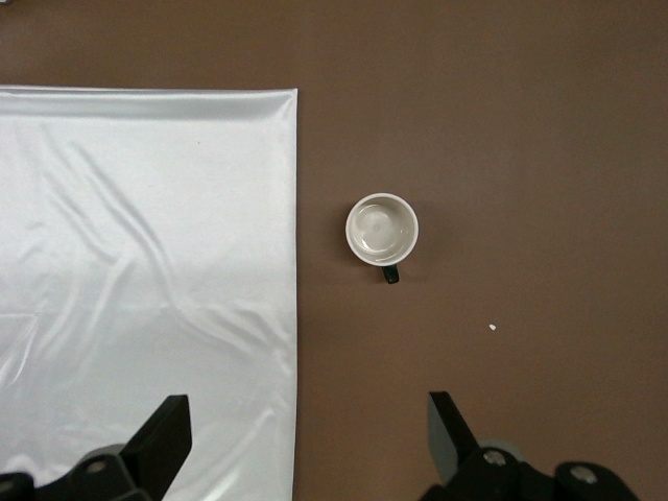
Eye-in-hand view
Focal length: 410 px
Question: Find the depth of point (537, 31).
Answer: approximately 58.0 centimeters

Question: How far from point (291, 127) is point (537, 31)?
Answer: approximately 38.2 centimeters

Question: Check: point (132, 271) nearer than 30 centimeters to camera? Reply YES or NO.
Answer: NO

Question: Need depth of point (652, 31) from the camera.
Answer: approximately 57.6 centimeters

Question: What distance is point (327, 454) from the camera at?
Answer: approximately 64.2 centimeters

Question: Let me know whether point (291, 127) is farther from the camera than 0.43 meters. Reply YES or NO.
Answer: YES

